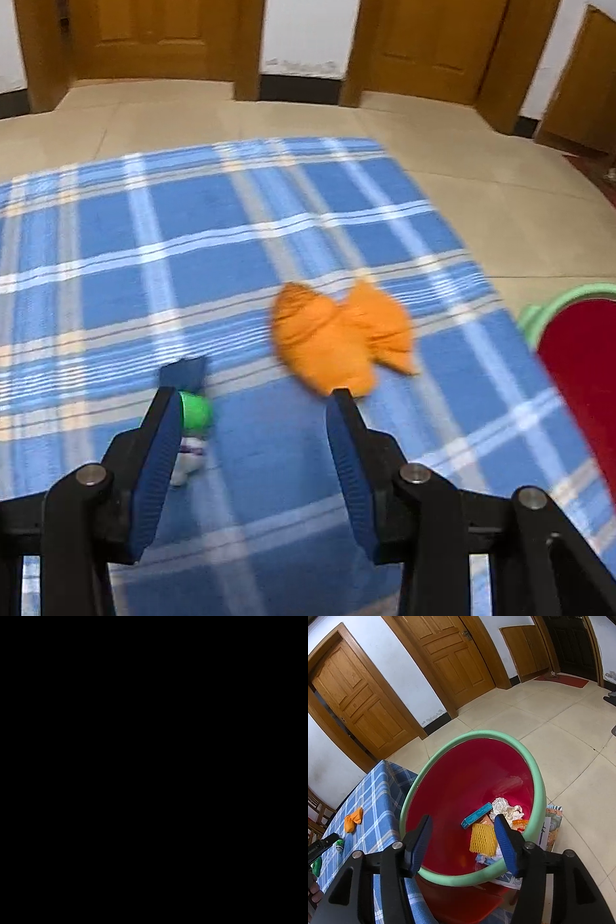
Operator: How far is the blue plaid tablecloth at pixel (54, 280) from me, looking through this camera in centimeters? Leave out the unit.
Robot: 18.1
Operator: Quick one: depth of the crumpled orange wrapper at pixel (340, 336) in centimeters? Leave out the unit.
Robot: 16.3
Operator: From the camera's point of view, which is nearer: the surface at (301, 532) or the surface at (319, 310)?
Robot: surface at (301, 532)
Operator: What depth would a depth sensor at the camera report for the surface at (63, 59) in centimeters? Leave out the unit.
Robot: 131.0
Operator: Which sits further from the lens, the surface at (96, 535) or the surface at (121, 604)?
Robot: surface at (121, 604)
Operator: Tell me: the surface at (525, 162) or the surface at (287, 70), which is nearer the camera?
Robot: surface at (287, 70)
